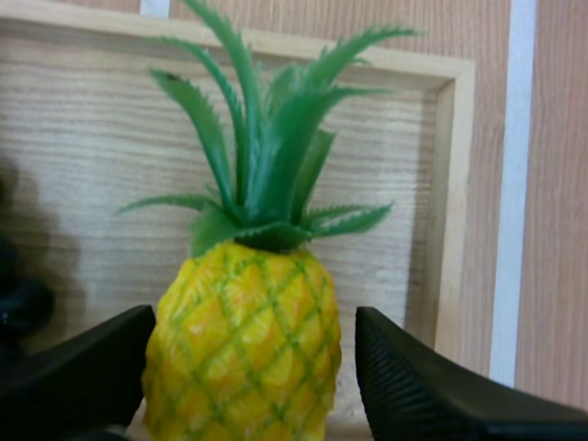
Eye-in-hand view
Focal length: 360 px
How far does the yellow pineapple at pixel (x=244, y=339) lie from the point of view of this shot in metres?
0.080
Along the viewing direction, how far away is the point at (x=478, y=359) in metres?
0.157
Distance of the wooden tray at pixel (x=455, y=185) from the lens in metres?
0.133
